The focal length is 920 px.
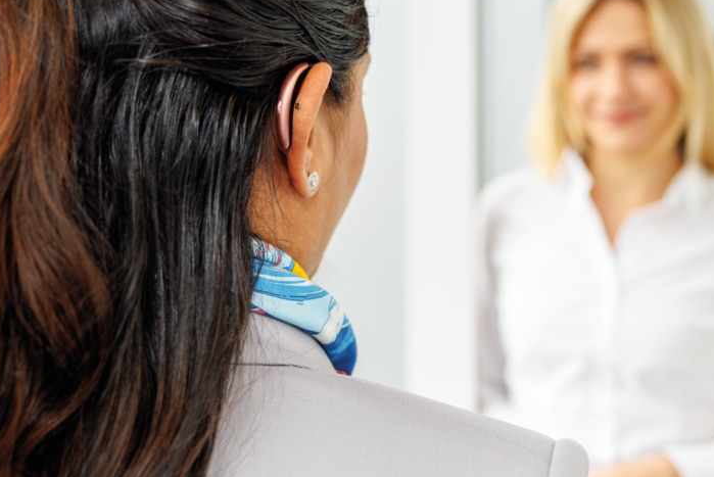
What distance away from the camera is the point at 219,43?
1.56ft

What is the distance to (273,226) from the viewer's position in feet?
1.79

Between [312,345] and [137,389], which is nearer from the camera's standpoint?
[137,389]

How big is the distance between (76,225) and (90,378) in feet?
0.24

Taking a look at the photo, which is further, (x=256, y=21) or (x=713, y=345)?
(x=713, y=345)

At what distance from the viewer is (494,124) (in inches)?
82.5

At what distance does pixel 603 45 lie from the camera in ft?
4.47

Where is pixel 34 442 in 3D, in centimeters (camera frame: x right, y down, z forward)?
(-15, 9, 45)

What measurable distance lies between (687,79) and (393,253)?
52cm

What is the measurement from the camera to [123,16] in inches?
18.2

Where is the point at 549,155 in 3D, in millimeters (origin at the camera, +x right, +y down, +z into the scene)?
(312, -134, 1462)

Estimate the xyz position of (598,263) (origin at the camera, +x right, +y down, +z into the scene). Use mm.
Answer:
(360, 38, 1345)

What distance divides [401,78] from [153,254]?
0.85 metres

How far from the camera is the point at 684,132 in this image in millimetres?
1403

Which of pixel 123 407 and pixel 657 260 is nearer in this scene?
pixel 123 407

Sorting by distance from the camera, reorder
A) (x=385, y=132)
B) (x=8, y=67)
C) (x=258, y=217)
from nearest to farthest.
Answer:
(x=8, y=67)
(x=258, y=217)
(x=385, y=132)

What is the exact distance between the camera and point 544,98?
146cm

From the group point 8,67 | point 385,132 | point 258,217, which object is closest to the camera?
point 8,67

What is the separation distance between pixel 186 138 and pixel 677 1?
1.08 metres

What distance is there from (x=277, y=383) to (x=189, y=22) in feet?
0.62

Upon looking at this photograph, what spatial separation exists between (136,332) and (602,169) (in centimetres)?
111

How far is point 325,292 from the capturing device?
21.9 inches

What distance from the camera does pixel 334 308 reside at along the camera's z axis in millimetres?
564
